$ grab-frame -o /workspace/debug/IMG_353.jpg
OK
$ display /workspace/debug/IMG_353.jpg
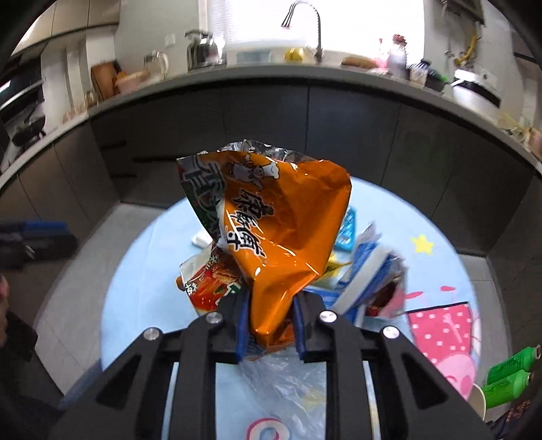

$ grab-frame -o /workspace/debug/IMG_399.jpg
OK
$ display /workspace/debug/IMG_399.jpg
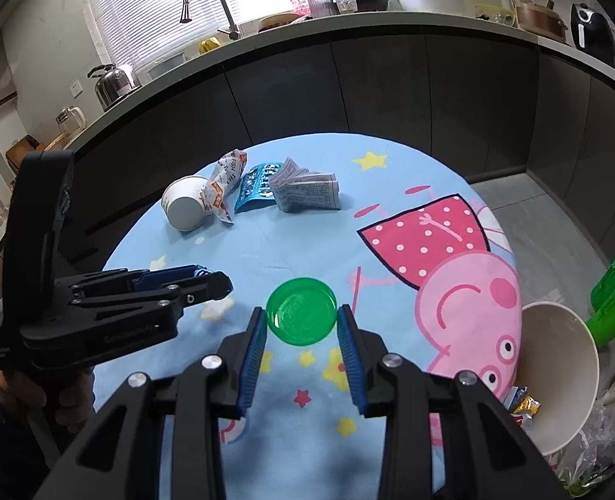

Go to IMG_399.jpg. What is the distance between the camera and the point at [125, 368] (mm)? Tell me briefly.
Around 200 mm.
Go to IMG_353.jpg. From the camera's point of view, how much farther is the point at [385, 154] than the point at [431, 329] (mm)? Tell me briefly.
The point at [385, 154] is farther by 504 mm.
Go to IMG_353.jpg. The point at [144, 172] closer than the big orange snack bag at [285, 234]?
no
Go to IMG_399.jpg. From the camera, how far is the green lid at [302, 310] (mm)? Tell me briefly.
The green lid at [302, 310] sits about 128 mm away.
